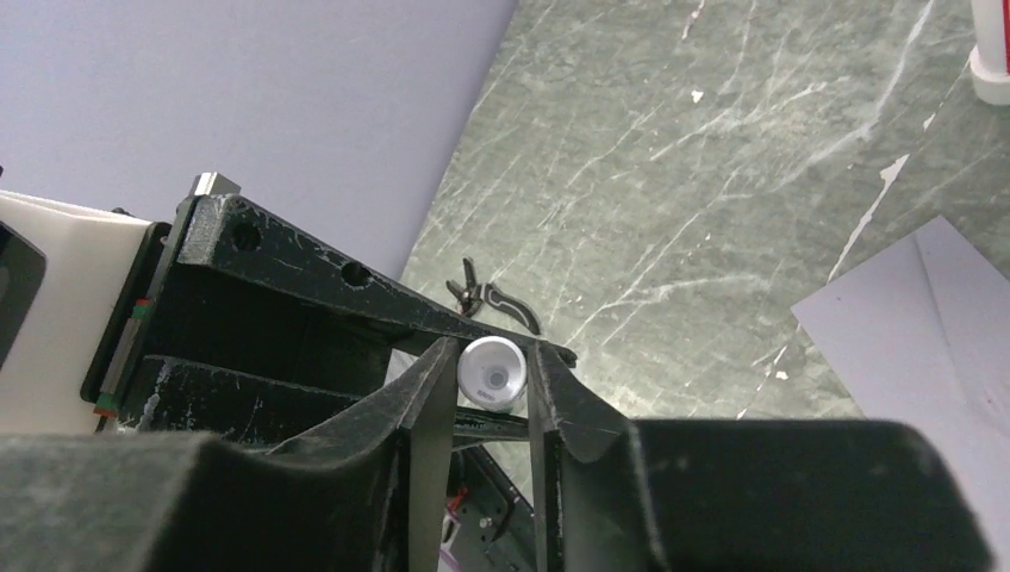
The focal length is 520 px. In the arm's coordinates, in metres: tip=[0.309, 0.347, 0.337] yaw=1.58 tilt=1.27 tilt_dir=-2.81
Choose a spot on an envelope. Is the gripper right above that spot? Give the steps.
Envelope: pixel (906, 322)
Going straight down, the gripper lands at: (494, 348)
Error right in the image ≈ 0.052 m
Error up in the image ≈ 0.044 m
Image right, in the arm's axes = (cos(yaw), sin(yaw)) = (cos(1.58), sin(1.58)) = (-0.009, 1.000)
Image up, in the arm's axes = (-sin(yaw), cos(yaw)) = (-1.000, -0.009)
Move = error right * image right + error up * image up = 0.052 * (-0.009, 1.000) + 0.044 * (-1.000, -0.009) = (-0.044, 0.052) m
New position = tip + move = (0.309, 0.347) + (-0.044, 0.052) = (0.265, 0.399) m
Length of the move = sqrt((-0.044)^2 + 0.052^2) = 0.068 m
Lined up (within 0.02 m)? 0.068 >= 0.02, so no
